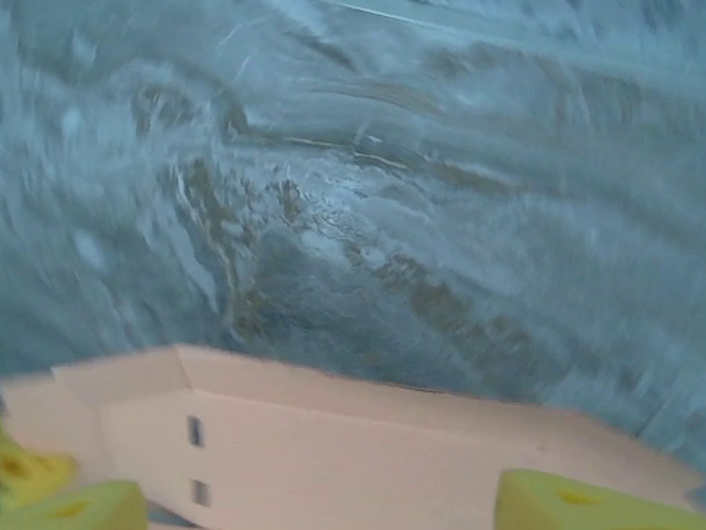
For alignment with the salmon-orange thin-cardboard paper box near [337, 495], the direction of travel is right.
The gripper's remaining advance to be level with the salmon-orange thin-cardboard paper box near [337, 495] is 5 inches.
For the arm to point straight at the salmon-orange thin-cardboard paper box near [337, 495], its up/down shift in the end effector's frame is 5 inches down.
